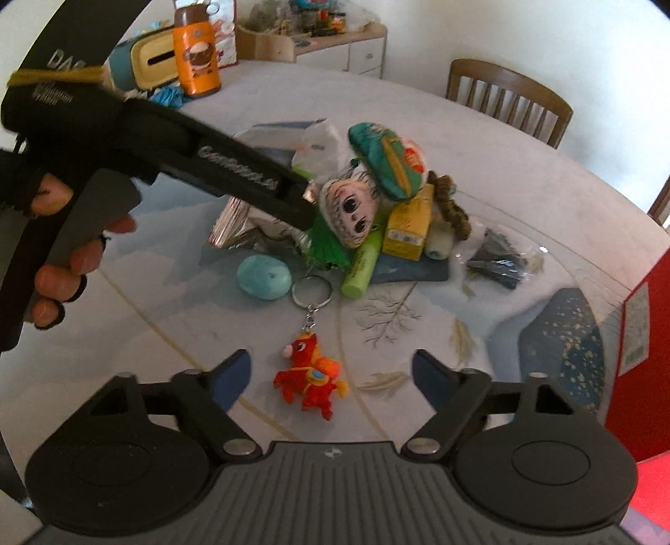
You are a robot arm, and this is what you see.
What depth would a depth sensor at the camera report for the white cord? No white cord visible
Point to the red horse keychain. (312,377)
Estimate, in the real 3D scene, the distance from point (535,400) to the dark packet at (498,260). 193 mm
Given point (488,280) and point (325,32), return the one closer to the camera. Point (488,280)
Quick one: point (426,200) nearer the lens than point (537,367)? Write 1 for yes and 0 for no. 0
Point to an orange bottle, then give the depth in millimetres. (197,55), 410 mm
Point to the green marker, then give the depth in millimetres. (364,268), 222 mm
